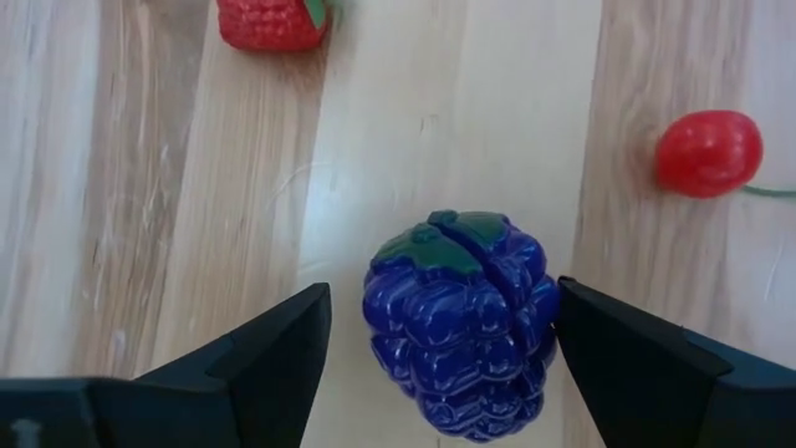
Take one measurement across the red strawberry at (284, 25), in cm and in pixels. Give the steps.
Actual span ~ 3.2 cm
Opposite edges: (220, 25), (327, 25)
Span in pixels = 327 - 220 = 107 px
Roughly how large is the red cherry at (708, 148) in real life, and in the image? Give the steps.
Actual span ~ 2.4 cm
Opposite edges: (708, 111), (708, 197)
Span in pixels = 197 - 111 = 86 px
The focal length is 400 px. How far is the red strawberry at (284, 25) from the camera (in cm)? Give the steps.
Depth = focal length * actual span / span in pixels = 400 * 3.2 / 107 = 12.0 cm
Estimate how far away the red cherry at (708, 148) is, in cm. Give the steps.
Depth = focal length * actual span / span in pixels = 400 * 2.4 / 86 = 11.2 cm
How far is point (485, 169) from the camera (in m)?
0.131
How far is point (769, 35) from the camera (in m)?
0.128
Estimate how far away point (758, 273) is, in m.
0.125
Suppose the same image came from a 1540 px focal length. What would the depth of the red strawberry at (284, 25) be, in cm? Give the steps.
Depth = focal length * actual span / span in pixels = 1540 * 3.2 / 107 = 46.1 cm
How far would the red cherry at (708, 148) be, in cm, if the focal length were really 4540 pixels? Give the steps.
Depth = focal length * actual span / span in pixels = 4540 * 2.4 / 86 = 126.7 cm
